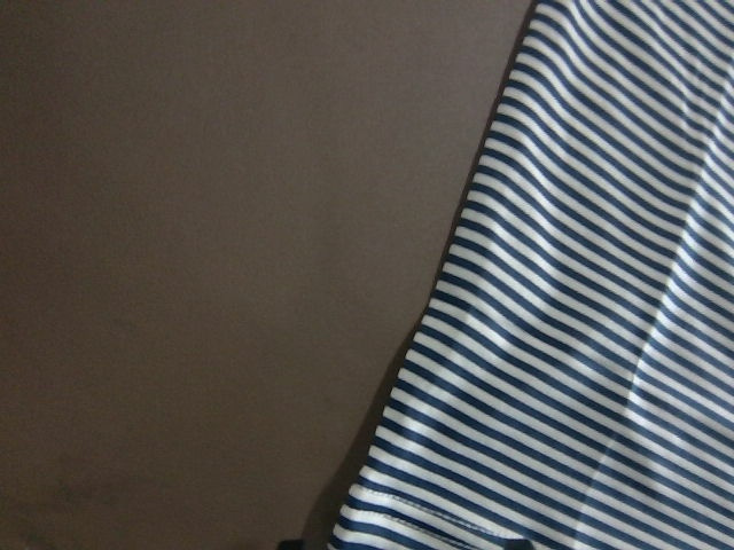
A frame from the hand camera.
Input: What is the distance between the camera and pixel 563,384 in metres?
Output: 0.19 m.
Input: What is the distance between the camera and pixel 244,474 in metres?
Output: 0.16 m.
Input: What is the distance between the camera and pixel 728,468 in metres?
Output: 0.21 m.
